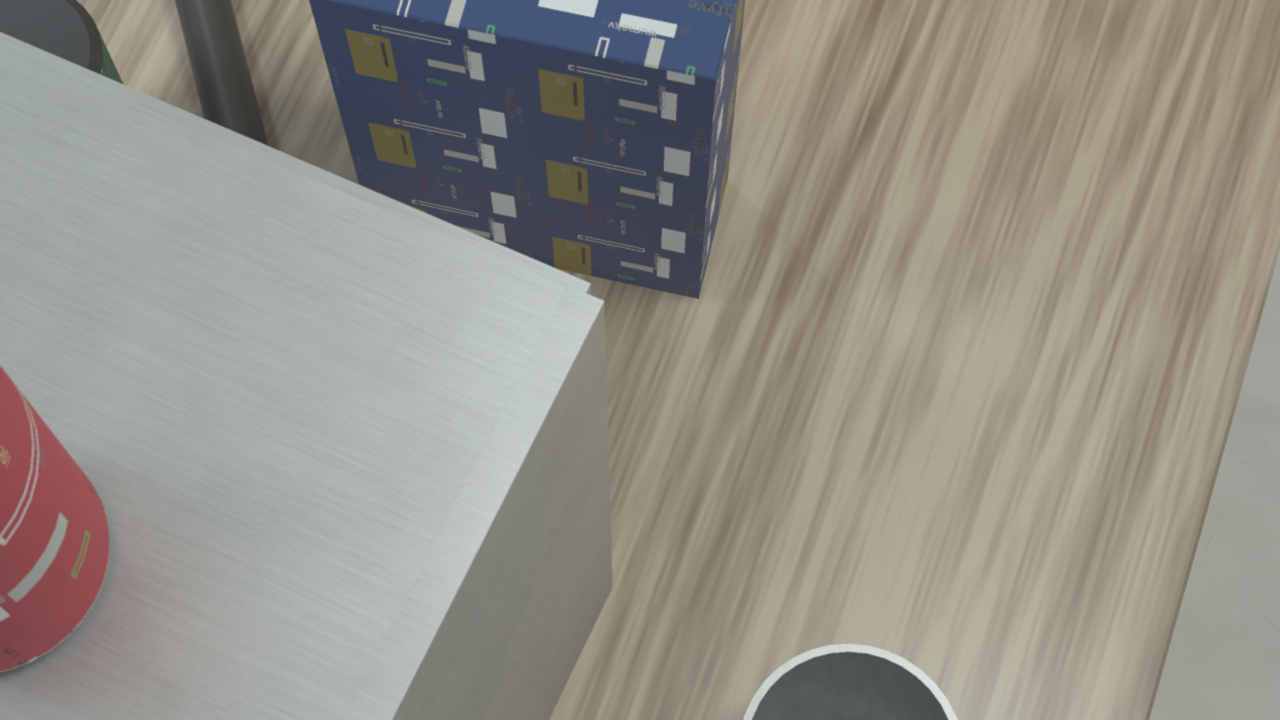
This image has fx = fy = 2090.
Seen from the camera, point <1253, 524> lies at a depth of 161.1 centimeters.
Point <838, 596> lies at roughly 87.8 centimeters from the camera.
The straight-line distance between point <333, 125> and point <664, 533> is 24.6 centimeters.
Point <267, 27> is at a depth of 97.6 centimeters.
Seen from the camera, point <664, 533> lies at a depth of 88.8 centimeters.
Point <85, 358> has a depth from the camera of 58.5 centimeters.
